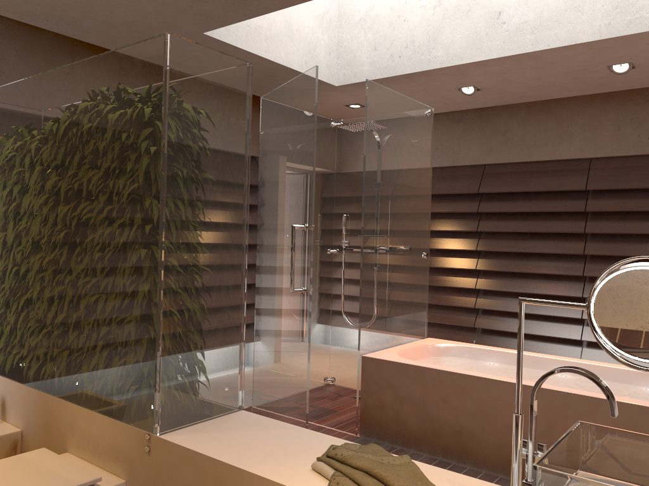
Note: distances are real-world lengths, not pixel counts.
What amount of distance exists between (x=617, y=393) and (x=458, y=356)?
1.07 meters

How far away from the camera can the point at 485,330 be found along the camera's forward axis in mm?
5544

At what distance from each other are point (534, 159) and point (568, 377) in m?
2.52

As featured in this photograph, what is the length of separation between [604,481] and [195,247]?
125 centimetres

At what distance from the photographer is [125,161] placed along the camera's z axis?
1.78 meters

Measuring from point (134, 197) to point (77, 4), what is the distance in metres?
2.05

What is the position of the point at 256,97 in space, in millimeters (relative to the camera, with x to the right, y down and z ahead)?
(-663, -1421, 5468)

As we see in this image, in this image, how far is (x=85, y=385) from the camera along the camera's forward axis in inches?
75.1

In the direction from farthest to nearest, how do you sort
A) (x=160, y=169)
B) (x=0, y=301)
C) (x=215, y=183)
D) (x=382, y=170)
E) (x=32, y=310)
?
(x=382, y=170) → (x=0, y=301) → (x=32, y=310) → (x=215, y=183) → (x=160, y=169)

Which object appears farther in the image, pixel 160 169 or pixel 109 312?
pixel 109 312

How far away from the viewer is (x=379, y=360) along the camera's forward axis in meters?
3.37

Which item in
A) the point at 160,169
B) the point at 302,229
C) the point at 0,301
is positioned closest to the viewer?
the point at 160,169

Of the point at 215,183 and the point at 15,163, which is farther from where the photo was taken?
the point at 15,163

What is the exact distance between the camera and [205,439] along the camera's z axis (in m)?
1.66

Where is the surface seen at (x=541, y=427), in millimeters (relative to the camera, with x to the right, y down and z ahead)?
(1081, 920, 2798)

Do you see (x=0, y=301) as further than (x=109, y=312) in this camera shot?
Yes

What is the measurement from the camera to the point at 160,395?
1.67 m

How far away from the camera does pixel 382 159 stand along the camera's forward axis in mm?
3608

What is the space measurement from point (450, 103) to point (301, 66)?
1.60 m

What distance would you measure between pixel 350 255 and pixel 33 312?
9.14 feet

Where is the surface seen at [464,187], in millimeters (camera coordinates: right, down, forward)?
(1406, -555, 5629)

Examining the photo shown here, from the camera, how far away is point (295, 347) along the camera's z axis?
3.37 m

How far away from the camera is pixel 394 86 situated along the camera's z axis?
4.68 meters
